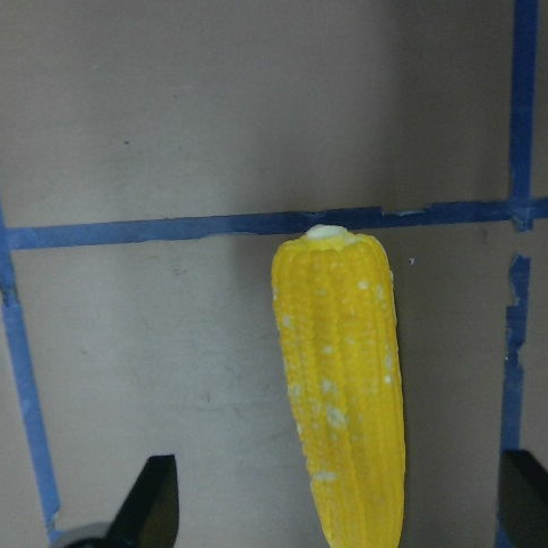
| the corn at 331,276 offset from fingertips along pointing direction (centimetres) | 4.6 |
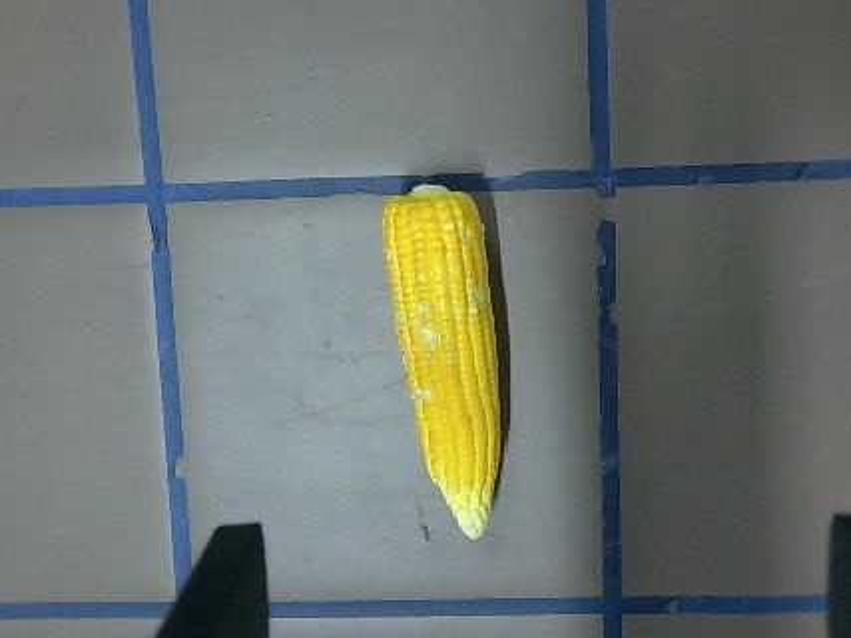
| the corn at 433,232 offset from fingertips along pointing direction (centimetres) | 29.1 |
